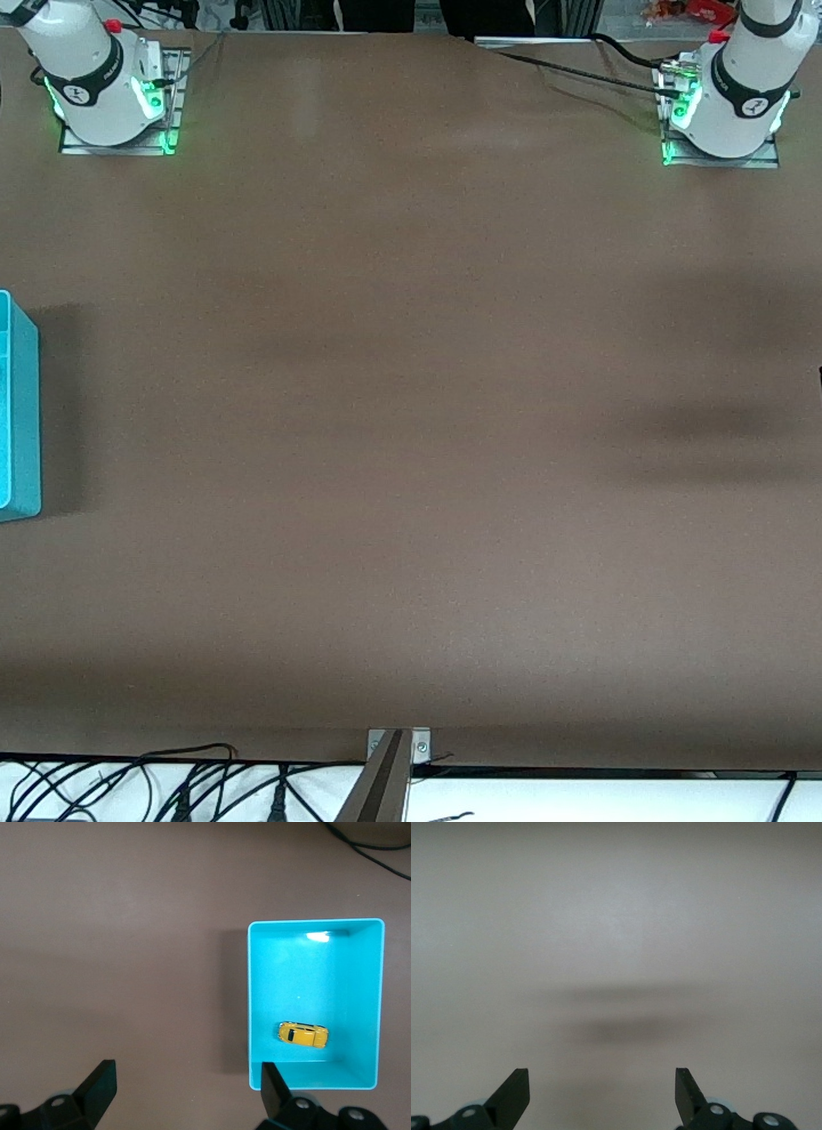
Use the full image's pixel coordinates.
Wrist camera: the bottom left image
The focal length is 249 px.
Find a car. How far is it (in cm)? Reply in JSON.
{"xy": [303, 1034], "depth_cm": 52.2}
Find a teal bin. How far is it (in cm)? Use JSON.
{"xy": [366, 982], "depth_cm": 45.0}
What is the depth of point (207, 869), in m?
0.529
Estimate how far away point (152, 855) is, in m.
0.532
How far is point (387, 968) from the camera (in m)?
0.531
